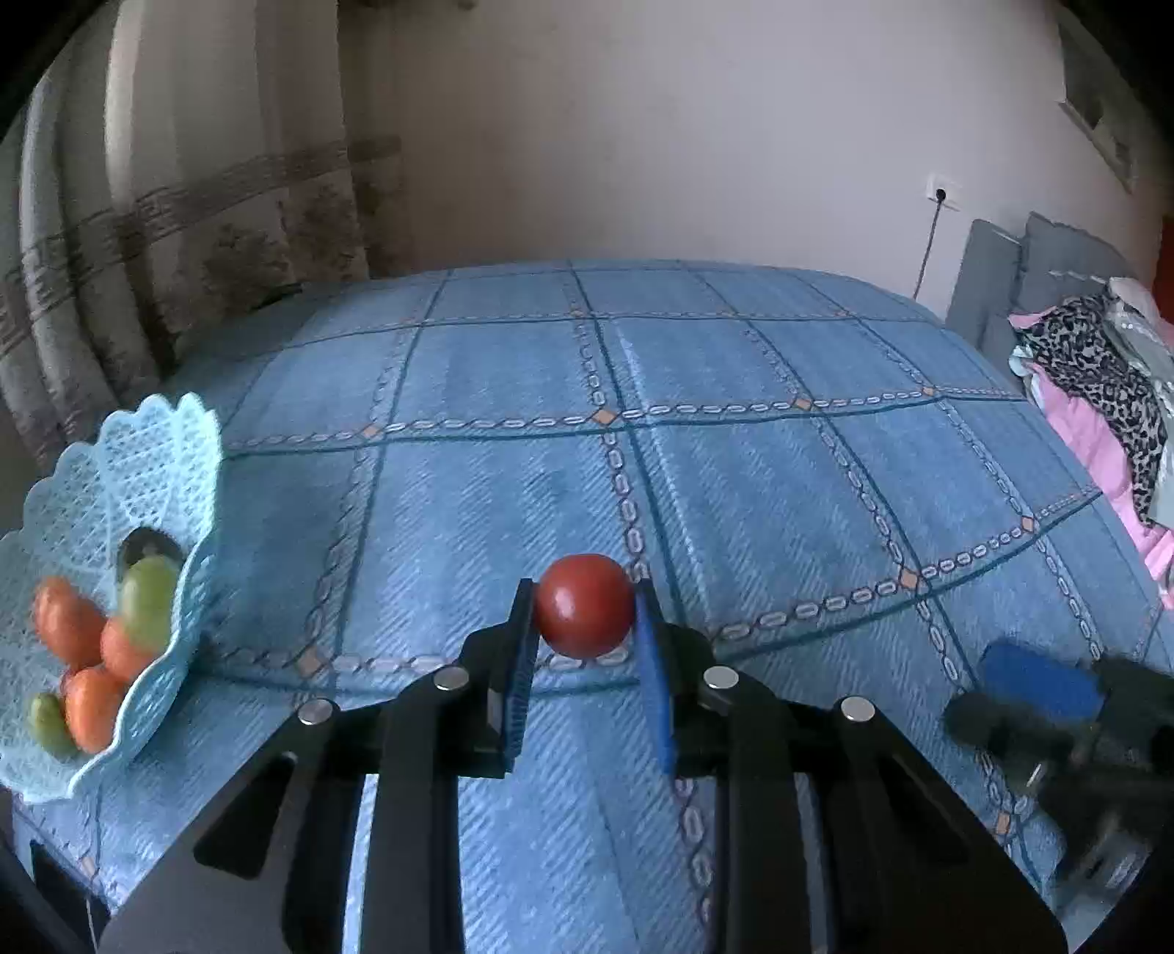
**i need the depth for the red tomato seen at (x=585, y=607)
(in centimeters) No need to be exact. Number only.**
11

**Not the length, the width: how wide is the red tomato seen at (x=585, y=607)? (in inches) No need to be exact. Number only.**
1

